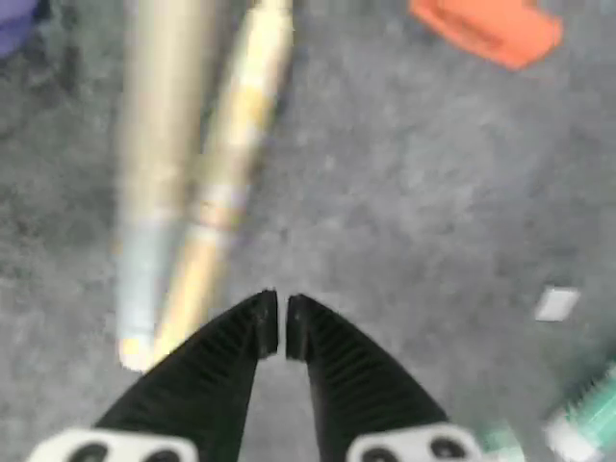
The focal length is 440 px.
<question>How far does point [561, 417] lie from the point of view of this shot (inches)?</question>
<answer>Around 7.3 inches.</answer>
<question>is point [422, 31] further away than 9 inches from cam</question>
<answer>No.</answer>
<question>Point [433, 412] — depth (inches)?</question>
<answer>Around 3.4 inches.</answer>
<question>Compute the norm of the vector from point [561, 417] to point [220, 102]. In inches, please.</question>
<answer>Around 7.4 inches.</answer>
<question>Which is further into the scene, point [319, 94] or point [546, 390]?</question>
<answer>Point [546, 390].</answer>
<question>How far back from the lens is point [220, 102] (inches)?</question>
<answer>Around 5.4 inches.</answer>
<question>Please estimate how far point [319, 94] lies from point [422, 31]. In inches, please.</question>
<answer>Around 1.4 inches.</answer>
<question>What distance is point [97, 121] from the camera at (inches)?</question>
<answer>Around 5.5 inches.</answer>
